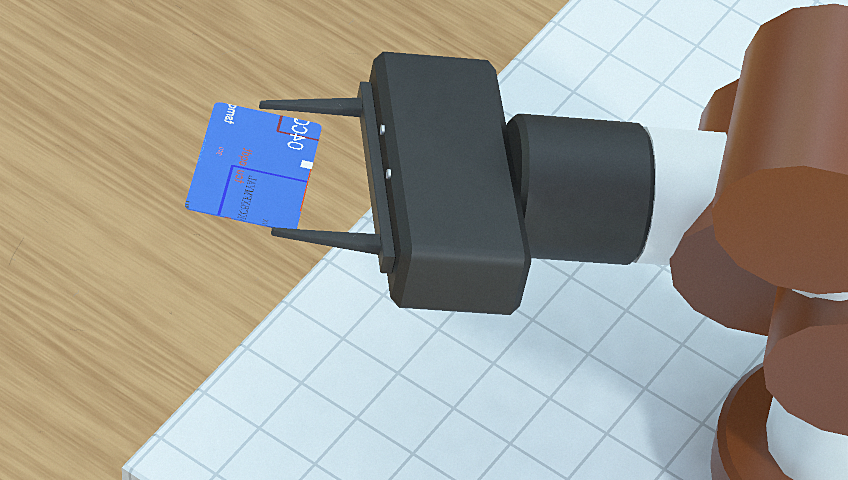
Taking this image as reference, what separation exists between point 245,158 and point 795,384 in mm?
285

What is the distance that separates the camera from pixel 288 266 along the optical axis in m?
2.736

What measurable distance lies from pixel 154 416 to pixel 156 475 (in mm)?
992

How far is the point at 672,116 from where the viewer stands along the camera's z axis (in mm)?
1810

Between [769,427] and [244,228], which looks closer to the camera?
[769,427]

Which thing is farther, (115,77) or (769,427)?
(115,77)

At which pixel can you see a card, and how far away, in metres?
[254, 166], 1.567 metres

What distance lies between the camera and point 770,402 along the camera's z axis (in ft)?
5.424

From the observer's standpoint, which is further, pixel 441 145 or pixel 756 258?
pixel 441 145

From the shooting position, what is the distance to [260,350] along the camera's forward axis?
169.9 centimetres

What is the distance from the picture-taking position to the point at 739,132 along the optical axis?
1.447 meters

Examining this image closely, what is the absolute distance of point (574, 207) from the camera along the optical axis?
156.3 cm

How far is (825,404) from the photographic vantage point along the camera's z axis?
5.048ft

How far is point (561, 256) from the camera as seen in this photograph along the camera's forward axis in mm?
1585

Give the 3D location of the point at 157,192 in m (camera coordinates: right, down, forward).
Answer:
(-0.227, -0.040, 2.777)

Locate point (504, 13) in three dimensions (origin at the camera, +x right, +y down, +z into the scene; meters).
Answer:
(0.072, -0.203, 2.920)

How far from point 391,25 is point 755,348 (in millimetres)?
1231

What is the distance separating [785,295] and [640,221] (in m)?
0.086
